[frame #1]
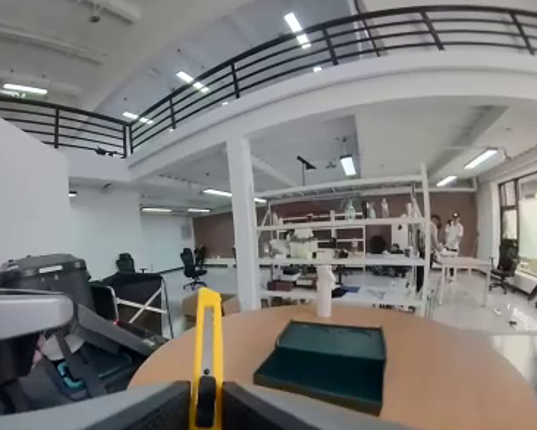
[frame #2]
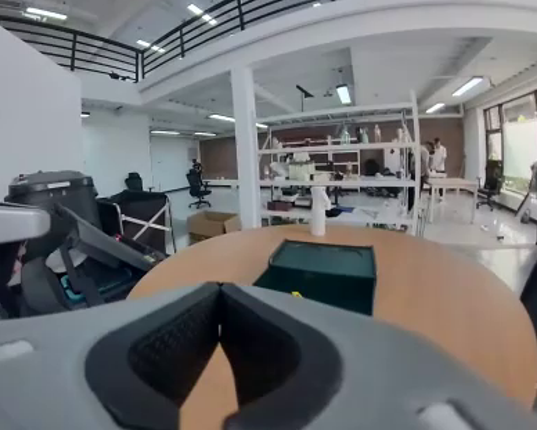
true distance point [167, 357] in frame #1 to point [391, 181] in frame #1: 2.49 m
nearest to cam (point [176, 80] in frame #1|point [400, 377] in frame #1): point [400, 377] in frame #1
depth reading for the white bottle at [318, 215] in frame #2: 0.83 m
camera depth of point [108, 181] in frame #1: 3.45 m
